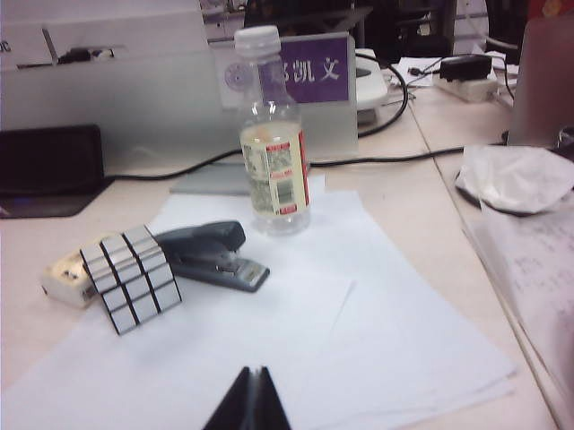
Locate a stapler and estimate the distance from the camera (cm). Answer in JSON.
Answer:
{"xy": [207, 253], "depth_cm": 37.1}

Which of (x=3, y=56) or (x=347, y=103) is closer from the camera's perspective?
(x=347, y=103)

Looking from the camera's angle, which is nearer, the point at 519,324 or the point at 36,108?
the point at 519,324

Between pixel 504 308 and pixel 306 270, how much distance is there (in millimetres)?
166

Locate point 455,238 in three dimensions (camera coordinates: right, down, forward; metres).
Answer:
(0.160, 0.025, 0.402)

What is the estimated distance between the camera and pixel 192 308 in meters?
0.355

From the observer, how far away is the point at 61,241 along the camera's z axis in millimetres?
481

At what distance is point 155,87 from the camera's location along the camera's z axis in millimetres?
584

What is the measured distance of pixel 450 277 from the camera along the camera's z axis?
35.5 centimetres

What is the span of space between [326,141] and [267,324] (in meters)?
0.338

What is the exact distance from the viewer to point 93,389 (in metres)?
0.294

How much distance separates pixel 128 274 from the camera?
32.5 cm

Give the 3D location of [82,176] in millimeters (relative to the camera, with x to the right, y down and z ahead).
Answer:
(-314, -55, 615)

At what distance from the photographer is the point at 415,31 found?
3546mm

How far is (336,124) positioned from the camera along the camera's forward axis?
57.9 centimetres

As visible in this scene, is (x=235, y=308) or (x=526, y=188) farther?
(x=526, y=188)

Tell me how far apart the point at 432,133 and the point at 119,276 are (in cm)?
51.7

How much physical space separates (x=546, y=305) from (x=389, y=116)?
48.9 cm
